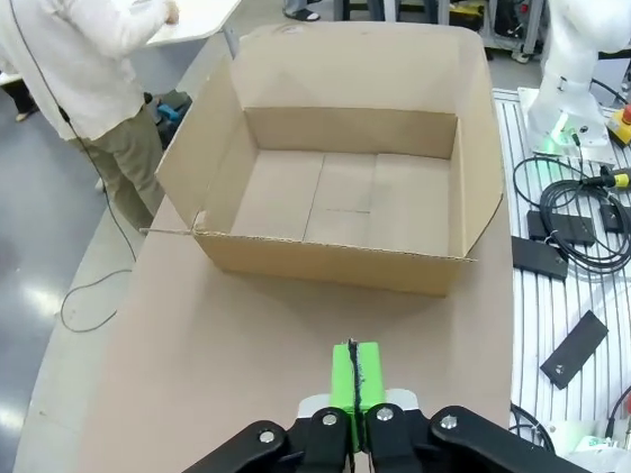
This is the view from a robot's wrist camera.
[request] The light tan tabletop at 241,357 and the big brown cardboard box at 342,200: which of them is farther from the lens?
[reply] the big brown cardboard box
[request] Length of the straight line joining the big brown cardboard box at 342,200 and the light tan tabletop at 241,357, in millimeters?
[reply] about 291 millimeters
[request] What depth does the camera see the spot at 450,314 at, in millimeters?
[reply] about 529 millimeters
